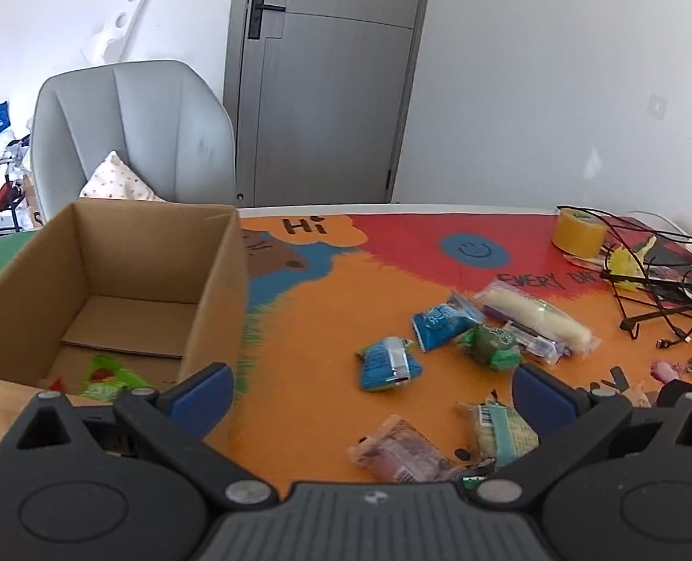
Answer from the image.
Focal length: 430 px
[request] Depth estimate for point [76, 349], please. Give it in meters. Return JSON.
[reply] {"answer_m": 0.302}
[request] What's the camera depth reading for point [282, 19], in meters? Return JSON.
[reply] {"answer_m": 1.604}
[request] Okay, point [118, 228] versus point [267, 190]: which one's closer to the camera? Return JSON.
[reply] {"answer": "point [118, 228]"}
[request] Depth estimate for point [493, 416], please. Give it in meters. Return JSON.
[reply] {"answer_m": 0.284}
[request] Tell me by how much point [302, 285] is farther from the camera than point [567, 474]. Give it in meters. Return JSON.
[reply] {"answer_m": 0.372}
